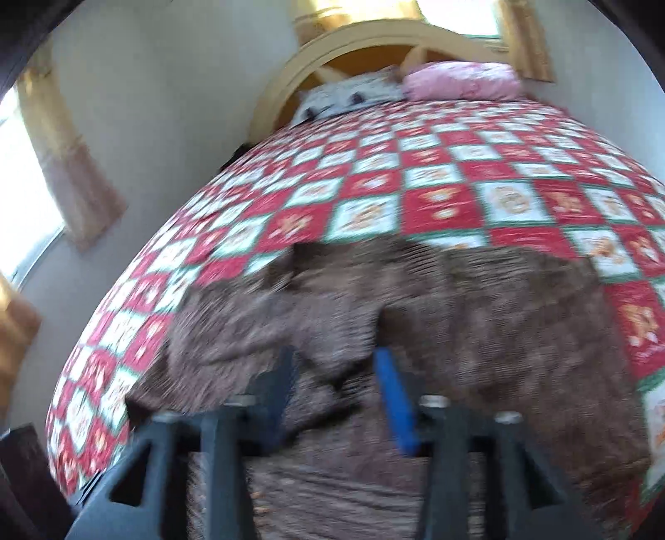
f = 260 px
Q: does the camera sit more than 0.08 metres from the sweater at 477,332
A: Yes
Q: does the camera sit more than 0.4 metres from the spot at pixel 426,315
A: No
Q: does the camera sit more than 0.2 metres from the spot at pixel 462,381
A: No
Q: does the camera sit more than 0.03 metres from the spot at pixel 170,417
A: Yes
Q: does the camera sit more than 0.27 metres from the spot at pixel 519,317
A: No
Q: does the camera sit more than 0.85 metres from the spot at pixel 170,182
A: Yes
